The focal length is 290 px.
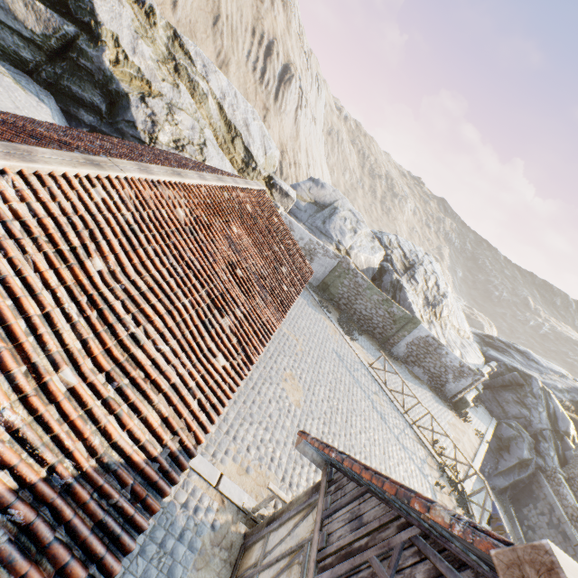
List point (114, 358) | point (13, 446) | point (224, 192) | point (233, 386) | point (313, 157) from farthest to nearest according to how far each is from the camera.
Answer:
1. point (313, 157)
2. point (224, 192)
3. point (233, 386)
4. point (114, 358)
5. point (13, 446)

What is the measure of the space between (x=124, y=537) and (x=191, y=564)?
3.89m

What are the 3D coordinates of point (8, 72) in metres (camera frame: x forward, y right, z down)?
(10.97, -10.64, -8.21)

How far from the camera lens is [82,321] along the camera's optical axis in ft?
11.1

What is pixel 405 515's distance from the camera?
3.07 m

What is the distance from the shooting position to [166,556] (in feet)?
17.3

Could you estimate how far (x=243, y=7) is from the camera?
36.1 meters

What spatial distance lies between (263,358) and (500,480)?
78.7 feet

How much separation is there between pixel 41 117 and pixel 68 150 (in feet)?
27.2

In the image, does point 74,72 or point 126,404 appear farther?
point 74,72

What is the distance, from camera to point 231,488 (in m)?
6.83

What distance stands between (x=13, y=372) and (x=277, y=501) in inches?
276

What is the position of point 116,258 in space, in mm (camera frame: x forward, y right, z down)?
(4172, -2497, -437)

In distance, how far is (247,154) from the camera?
17.3 meters

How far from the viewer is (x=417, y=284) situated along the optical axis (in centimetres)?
2639

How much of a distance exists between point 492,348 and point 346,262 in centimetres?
2746

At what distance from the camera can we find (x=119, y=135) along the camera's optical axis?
1187cm

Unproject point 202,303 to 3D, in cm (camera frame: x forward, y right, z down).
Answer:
(533, -159, 27)

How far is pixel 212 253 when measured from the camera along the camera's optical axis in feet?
20.9

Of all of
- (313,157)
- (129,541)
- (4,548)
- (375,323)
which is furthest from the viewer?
(313,157)

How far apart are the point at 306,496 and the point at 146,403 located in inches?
146

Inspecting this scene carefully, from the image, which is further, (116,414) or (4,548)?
(116,414)

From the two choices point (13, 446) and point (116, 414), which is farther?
point (116, 414)
